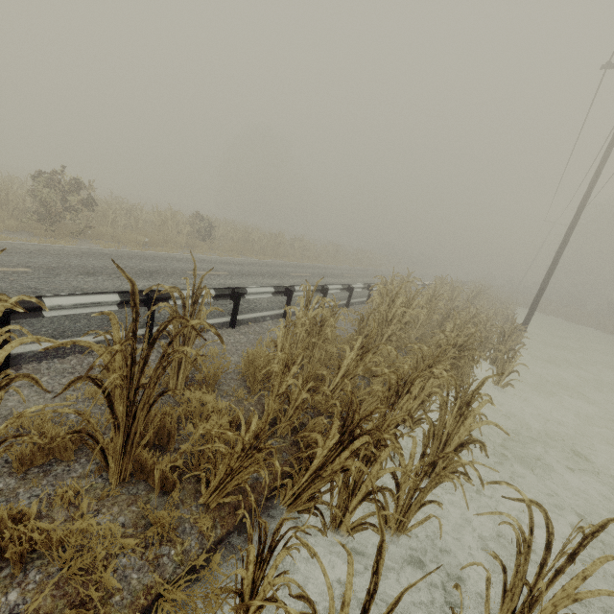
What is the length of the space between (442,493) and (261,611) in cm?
322

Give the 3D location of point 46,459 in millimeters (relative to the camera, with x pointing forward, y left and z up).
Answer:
(2916, 2474, -1444)

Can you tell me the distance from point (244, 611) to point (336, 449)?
134 cm

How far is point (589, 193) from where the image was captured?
1323 centimetres

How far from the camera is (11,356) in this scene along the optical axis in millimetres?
4094

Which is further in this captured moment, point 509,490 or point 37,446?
point 509,490

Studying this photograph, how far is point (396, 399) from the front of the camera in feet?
13.0

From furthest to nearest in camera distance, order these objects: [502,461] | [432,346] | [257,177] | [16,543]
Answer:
[257,177] → [432,346] → [502,461] → [16,543]

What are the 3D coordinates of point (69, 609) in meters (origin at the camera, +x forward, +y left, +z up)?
(2.05, 1.59, -2.03)

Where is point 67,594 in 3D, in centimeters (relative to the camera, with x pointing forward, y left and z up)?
(211, 164, -197)

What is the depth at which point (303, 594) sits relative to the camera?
71.6 inches

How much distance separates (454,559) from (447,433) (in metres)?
1.38

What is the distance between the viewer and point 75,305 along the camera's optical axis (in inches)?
176

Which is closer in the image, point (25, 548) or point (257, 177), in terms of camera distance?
point (25, 548)

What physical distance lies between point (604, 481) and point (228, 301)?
912 cm

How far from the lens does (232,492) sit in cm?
322

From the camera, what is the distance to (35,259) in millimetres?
7758

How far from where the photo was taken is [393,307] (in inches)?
287

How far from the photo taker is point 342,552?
10.8 ft

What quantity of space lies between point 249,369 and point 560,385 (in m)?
12.5

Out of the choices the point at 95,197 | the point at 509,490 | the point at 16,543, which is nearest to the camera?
the point at 16,543

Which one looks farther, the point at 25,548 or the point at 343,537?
the point at 343,537
